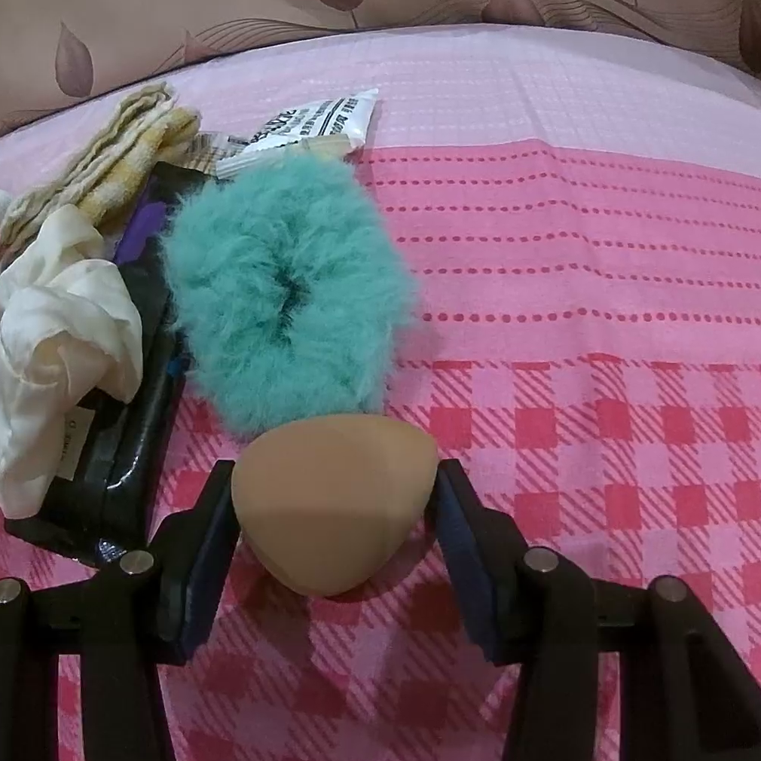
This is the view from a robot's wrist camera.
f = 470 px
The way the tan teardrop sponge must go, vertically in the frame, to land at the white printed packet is up.
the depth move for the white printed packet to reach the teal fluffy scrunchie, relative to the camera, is closer
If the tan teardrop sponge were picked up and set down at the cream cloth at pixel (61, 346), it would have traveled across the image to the left.
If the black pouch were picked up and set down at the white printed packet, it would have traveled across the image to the right.
